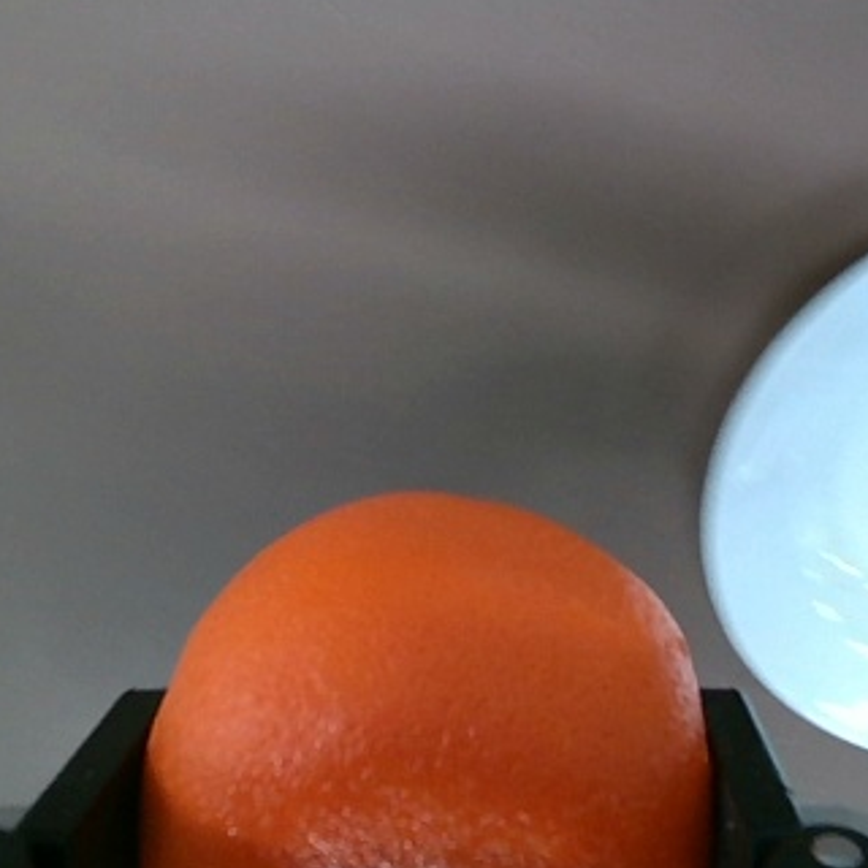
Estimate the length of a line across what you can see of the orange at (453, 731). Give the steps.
Physical size ~ 7.1 cm
Endpoints: (153, 731), (703, 731)
Apparent size = 703 - 153 = 550 px
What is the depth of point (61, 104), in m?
0.325
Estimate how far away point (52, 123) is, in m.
0.328
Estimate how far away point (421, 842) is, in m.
0.117
